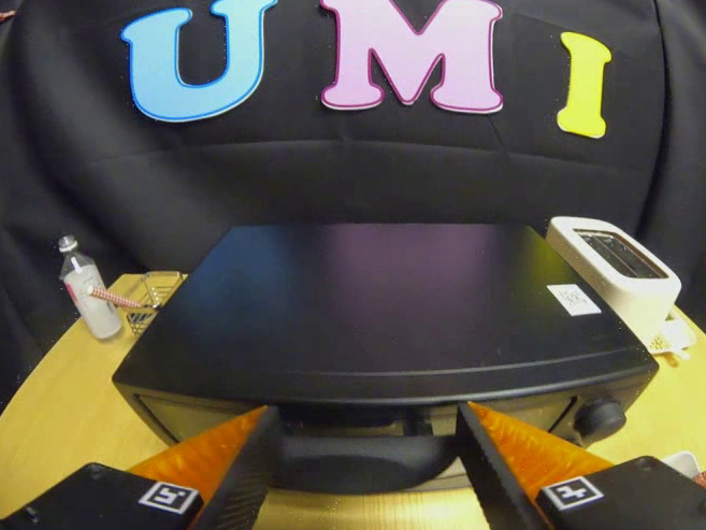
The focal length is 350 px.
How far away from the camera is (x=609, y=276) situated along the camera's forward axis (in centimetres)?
30.8

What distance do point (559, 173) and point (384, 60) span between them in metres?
0.503

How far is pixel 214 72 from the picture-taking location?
544 mm

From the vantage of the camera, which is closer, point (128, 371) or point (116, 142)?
point (128, 371)

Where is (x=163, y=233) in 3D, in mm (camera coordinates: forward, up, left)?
(683, 79, 410)

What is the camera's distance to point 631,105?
626 mm

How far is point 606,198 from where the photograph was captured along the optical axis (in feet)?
2.506

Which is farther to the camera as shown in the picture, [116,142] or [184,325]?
[116,142]

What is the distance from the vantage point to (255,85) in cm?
57.2

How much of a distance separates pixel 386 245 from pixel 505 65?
628 millimetres

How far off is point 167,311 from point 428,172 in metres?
0.609

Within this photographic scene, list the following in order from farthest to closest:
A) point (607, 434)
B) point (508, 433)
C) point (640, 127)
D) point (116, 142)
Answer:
point (640, 127) > point (116, 142) > point (607, 434) > point (508, 433)

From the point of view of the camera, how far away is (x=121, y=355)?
17.28 inches

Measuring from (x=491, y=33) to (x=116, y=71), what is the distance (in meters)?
0.790

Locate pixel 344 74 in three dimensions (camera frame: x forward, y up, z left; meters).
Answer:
(0.589, 0.422, 0.020)

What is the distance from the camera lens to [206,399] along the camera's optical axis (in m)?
0.159

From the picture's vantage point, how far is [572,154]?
69.9cm

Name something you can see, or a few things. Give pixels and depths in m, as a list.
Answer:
- black box-shaped toaster oven (376,310): 0.224 m
